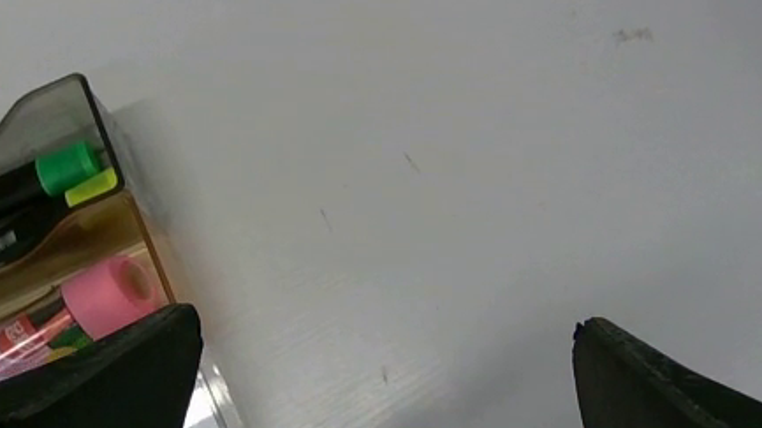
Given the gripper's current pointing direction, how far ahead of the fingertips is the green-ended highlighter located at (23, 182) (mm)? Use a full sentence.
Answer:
Along the gripper's pointing direction, the green-ended highlighter located at (23, 182) lies ahead of the fingertips by 210 millimeters.
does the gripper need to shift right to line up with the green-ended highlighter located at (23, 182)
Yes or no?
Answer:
no
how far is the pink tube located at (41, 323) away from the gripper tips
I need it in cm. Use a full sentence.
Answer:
Measured from the fingertips, the pink tube located at (41, 323) is 28.9 centimeters away.
